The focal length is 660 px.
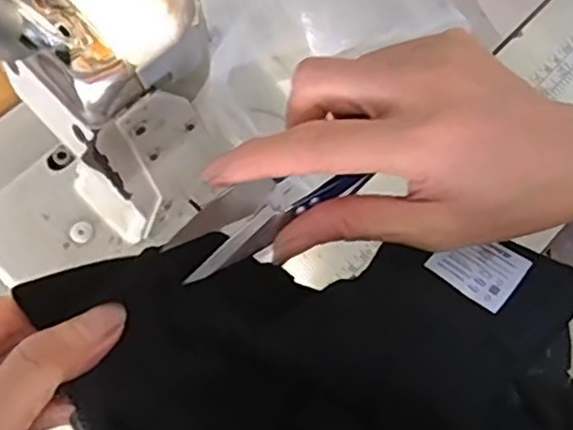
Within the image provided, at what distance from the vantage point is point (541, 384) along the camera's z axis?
28.0 cm

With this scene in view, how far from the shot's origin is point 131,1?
0.247 m

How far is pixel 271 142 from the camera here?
22.3 cm

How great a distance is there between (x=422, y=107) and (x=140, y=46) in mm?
105

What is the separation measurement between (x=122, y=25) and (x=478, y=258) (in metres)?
0.163

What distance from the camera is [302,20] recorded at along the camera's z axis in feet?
1.238

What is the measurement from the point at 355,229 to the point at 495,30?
26.7 centimetres

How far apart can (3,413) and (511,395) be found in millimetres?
192

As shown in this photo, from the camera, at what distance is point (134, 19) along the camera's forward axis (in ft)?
0.808

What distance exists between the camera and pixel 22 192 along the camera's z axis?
407 millimetres

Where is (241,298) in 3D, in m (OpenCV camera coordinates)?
(-0.016, 0.032, 0.267)

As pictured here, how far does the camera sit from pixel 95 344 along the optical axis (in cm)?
23.5

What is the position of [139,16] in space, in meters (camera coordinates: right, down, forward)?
(-0.051, -0.072, 0.247)

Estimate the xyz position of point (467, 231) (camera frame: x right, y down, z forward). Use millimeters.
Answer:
(65, 6, 229)

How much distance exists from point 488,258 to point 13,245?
26.9 cm

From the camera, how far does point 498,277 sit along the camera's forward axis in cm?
25.9

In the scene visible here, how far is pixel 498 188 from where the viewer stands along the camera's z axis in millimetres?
216
